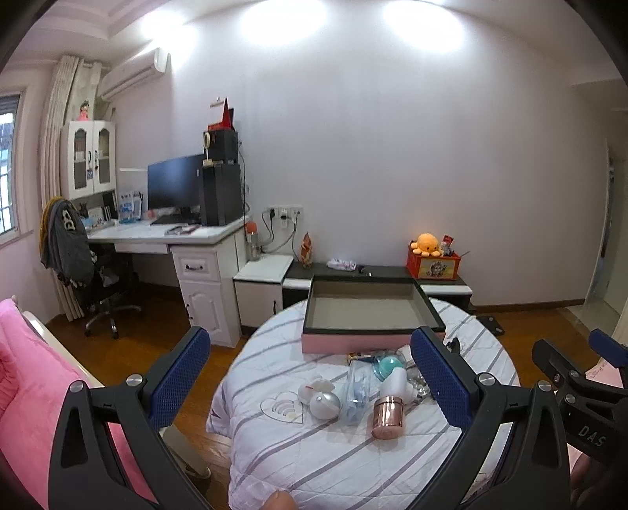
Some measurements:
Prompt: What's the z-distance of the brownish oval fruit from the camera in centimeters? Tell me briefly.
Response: The camera can't see the brownish oval fruit from here.

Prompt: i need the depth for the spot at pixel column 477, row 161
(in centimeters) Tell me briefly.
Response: The z-distance from the camera to the spot at pixel column 477, row 161 is 130.0 cm.

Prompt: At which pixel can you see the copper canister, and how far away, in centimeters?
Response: column 387, row 417, 25.8 cm

